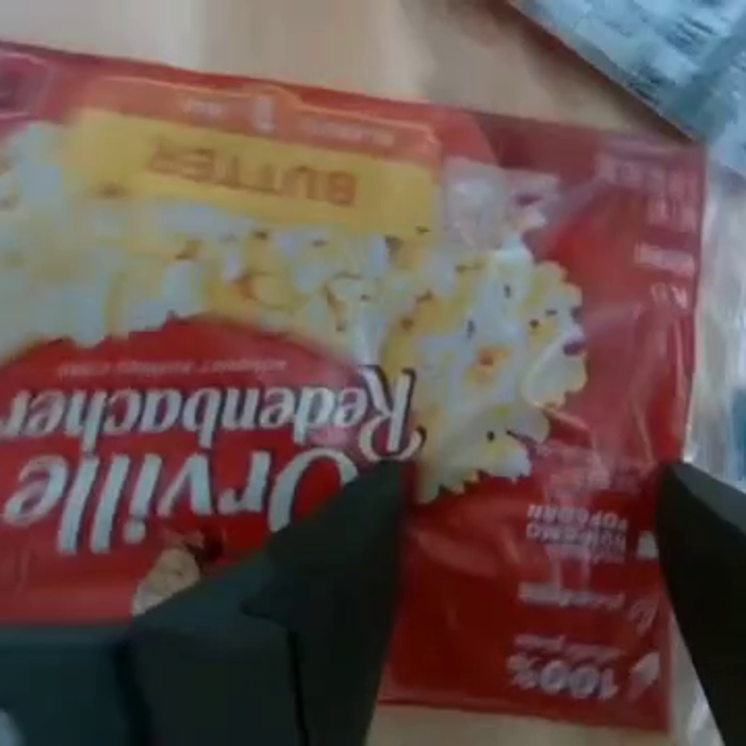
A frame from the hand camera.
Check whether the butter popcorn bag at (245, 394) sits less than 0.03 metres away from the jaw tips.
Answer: No
